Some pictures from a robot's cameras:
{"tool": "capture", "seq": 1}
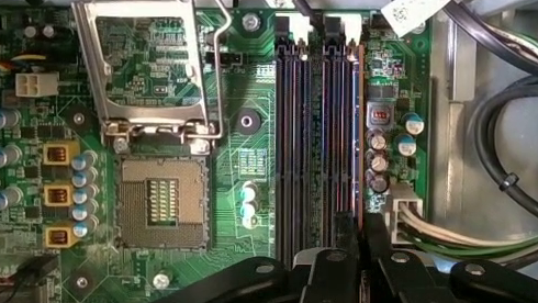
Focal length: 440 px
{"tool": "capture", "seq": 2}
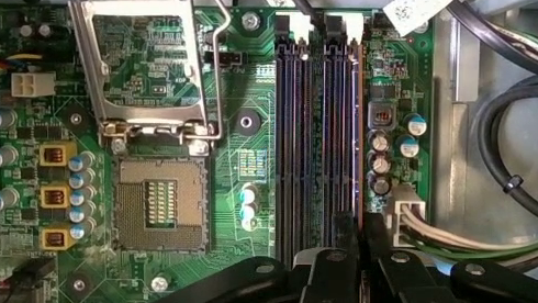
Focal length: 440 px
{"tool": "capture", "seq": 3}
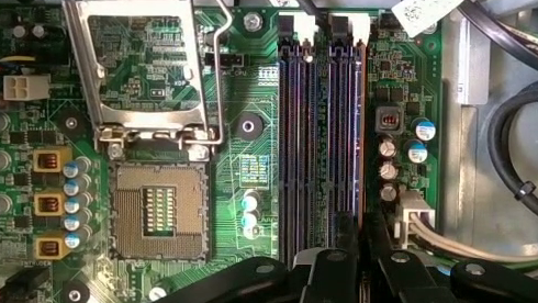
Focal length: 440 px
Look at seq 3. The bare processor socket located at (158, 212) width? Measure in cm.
The estimated width of the bare processor socket located at (158, 212) is 4.0 cm.

